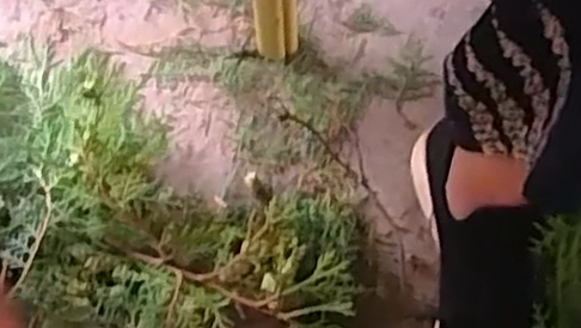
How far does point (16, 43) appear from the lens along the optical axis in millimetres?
627

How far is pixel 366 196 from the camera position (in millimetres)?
586

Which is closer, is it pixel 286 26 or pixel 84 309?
pixel 84 309

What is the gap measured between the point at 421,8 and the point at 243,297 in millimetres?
286

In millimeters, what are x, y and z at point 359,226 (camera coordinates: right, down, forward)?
(47, 44, 575)

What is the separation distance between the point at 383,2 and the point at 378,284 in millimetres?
242

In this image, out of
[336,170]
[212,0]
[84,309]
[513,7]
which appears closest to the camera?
[513,7]

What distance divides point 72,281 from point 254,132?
0.177 m

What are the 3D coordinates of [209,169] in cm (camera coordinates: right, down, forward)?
(-6.0, 0.4, 59.5)

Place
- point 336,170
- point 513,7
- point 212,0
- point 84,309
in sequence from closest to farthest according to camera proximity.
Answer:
point 513,7
point 84,309
point 336,170
point 212,0

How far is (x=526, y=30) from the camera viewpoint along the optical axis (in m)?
0.425

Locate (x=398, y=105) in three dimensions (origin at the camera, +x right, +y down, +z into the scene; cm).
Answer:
(8.1, -4.4, 62.6)

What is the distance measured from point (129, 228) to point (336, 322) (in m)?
0.148

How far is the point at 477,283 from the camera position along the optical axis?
0.514m

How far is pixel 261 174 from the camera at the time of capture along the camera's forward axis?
1.941 ft

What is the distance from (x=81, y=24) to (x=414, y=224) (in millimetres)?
306

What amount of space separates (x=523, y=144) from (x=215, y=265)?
0.210m

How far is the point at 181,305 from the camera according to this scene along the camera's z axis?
51.7 centimetres

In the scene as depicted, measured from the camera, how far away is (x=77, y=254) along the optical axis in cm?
54.0

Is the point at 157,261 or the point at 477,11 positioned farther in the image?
the point at 477,11

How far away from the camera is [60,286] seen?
0.521m

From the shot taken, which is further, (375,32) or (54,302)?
(375,32)

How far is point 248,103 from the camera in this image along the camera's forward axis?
0.617 m
